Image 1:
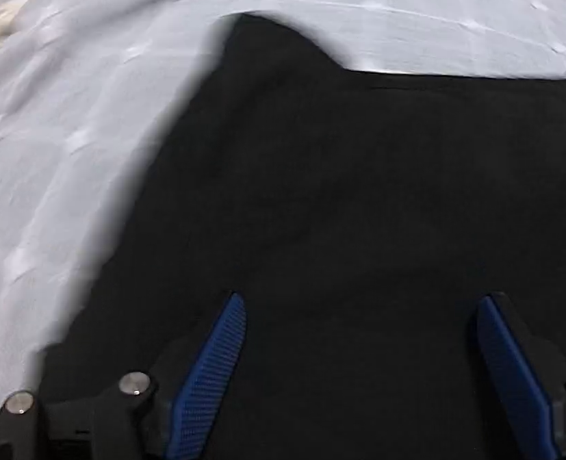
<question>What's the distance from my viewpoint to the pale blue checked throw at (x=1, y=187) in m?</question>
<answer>0.161m</answer>
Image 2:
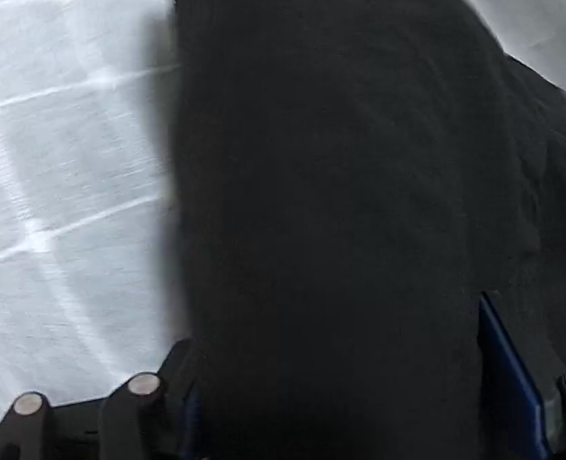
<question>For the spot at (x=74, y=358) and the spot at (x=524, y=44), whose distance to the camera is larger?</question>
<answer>The spot at (x=524, y=44)</answer>
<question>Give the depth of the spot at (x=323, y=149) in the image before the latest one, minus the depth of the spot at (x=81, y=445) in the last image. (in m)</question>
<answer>0.074m</answer>
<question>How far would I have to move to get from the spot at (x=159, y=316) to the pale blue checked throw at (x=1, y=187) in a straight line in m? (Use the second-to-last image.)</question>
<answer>0.112m</answer>
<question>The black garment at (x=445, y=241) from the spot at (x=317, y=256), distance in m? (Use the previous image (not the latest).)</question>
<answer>0.040m</answer>
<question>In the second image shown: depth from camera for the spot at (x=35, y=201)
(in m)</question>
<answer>0.149m</answer>
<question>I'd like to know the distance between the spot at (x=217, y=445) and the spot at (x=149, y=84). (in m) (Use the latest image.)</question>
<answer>0.178m</answer>
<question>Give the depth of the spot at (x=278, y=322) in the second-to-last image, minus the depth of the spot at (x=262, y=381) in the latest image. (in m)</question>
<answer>0.030m</answer>
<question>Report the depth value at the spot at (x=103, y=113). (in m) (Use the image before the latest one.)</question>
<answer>0.181m</answer>
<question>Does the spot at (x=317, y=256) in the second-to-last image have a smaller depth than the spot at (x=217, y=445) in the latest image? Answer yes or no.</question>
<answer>No</answer>
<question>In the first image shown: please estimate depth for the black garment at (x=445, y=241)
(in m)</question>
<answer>0.123m</answer>
